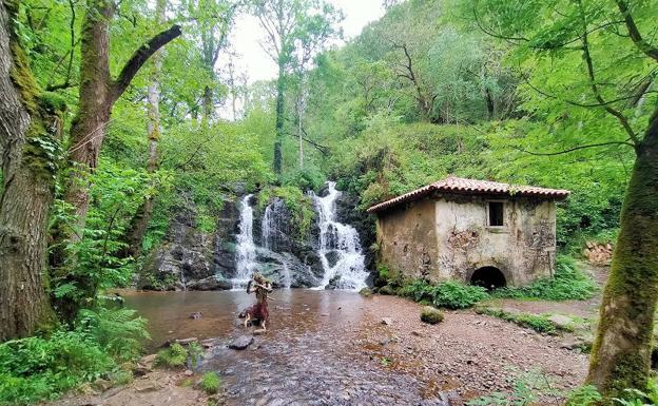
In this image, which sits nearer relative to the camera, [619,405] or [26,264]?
[619,405]

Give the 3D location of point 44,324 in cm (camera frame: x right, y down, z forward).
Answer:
(-362, 154, 394)

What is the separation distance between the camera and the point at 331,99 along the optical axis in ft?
90.7

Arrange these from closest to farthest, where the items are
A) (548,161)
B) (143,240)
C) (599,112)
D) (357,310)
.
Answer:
(599,112) → (548,161) → (357,310) → (143,240)

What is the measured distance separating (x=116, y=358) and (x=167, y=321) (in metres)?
3.82

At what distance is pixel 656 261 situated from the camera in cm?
306

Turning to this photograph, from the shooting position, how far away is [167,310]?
9.69 m

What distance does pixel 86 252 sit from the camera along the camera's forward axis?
4.50 meters

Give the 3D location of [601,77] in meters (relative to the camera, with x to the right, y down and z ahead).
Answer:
(3.05, -1.40, 3.46)

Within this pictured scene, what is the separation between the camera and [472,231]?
35.7 ft

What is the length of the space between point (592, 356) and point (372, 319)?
5611 millimetres

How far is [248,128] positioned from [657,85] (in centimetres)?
2357

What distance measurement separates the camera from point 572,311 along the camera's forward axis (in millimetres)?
8641

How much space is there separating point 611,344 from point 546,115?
2915mm

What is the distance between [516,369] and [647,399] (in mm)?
2224

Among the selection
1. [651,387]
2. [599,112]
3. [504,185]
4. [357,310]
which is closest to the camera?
[651,387]

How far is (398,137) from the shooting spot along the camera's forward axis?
19875 millimetres

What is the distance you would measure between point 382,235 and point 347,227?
136 inches

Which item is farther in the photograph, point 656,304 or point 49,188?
point 49,188

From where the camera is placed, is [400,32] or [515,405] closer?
[515,405]

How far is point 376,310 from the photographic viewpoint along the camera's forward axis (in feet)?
31.3

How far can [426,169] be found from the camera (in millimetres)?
18094

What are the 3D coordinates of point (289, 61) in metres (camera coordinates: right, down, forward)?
(-3.11, -11.12, 24.36)
